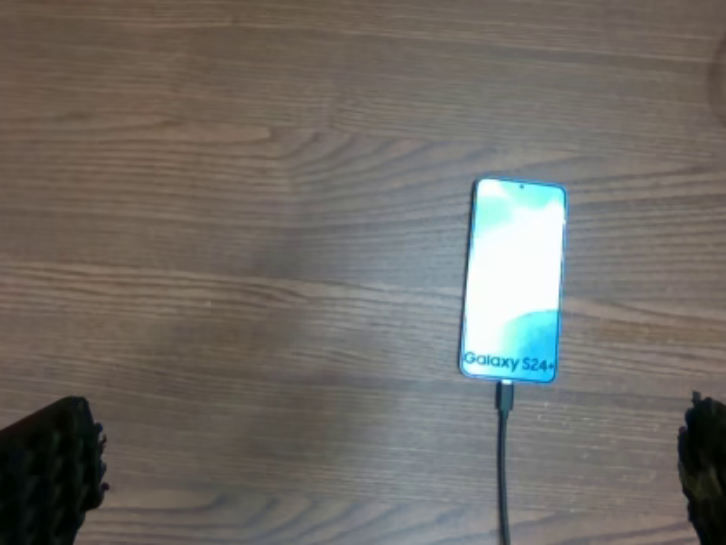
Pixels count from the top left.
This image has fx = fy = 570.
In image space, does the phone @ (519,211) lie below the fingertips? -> No.
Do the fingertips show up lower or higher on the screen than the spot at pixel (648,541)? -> Higher.
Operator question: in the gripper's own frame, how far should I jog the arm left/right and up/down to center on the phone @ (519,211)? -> Right by 11.2 cm / down by 11.2 cm.
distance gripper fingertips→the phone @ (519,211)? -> 37.9 cm.
